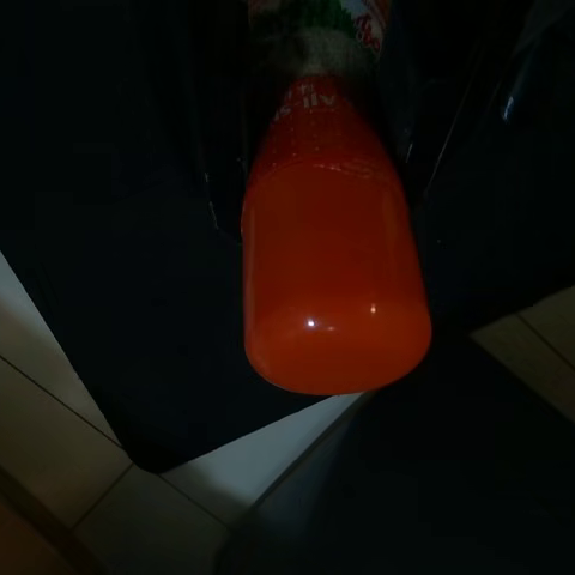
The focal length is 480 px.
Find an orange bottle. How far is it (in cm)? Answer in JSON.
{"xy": [337, 262], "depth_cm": 6.2}
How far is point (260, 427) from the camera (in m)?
0.780
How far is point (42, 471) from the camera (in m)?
0.802
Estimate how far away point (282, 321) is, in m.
0.064
